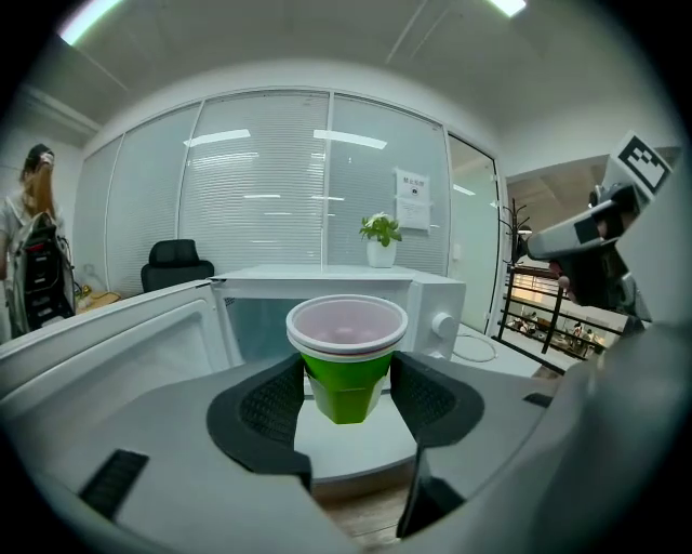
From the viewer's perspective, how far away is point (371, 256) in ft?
1.421

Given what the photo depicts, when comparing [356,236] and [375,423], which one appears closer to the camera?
[375,423]

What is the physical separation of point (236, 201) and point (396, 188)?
121.2cm

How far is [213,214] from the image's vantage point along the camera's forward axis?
93.5cm

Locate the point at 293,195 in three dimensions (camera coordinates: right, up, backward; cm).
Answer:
(-37.2, 54.8, -105.0)

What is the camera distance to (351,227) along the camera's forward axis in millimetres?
1176

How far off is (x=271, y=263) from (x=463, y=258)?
73.14 inches

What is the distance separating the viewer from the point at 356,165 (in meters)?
1.114

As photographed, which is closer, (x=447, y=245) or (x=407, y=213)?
(x=407, y=213)

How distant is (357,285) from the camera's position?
0.265m

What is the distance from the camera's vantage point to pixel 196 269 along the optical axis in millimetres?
853

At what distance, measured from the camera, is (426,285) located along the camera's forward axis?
0.244 metres

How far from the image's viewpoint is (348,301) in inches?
4.28

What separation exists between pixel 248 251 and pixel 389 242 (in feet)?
3.344

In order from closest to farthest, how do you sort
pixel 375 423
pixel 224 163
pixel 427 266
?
pixel 375 423
pixel 224 163
pixel 427 266

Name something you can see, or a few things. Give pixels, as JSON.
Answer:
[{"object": "green cup", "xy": [344, 372]}, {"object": "office chair", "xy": [174, 264]}, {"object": "backpack", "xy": [36, 266]}]

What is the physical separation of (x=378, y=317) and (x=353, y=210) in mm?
1168

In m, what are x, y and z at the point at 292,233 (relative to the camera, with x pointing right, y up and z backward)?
(-0.377, 0.281, -1.087)
